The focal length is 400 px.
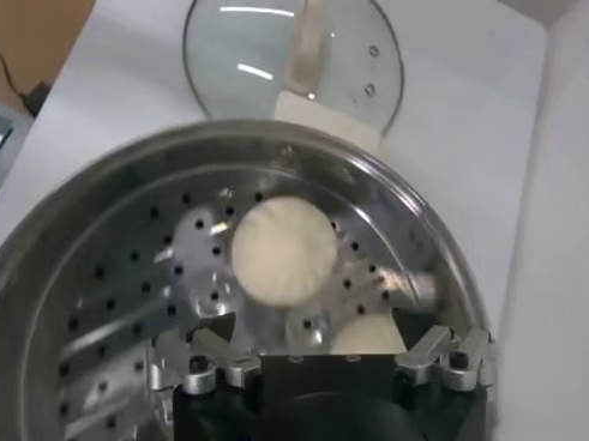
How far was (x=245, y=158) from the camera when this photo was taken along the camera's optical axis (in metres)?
0.294

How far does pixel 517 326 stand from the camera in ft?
1.492

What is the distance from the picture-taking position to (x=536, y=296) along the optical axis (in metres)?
0.444

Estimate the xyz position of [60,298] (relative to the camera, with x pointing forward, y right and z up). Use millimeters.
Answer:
(257, -152, -51)

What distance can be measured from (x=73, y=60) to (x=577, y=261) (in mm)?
585

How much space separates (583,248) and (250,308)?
1.170ft

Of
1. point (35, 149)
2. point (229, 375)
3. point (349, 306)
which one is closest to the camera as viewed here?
point (229, 375)

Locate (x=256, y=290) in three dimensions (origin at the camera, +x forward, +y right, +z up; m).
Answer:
(0.271, -0.026, -0.048)

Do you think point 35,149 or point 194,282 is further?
point 35,149

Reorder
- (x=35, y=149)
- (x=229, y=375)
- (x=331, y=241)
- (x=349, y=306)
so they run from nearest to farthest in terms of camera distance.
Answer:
1. (x=229, y=375)
2. (x=331, y=241)
3. (x=349, y=306)
4. (x=35, y=149)

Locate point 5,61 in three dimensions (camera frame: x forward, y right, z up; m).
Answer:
(1.096, -0.795, 0.436)

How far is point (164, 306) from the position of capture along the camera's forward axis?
27.4cm

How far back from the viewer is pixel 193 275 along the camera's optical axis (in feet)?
0.924

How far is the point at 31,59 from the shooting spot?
1.112 metres

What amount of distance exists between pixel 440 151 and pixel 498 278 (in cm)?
16.8

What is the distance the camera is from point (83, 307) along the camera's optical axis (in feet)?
0.857

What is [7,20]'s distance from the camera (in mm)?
1118

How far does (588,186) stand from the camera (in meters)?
0.429

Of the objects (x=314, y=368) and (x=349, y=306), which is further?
(x=349, y=306)

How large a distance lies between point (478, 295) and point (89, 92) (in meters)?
0.433

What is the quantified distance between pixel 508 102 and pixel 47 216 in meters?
0.547

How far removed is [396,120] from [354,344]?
30.6 centimetres

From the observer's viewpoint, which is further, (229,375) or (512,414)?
(512,414)
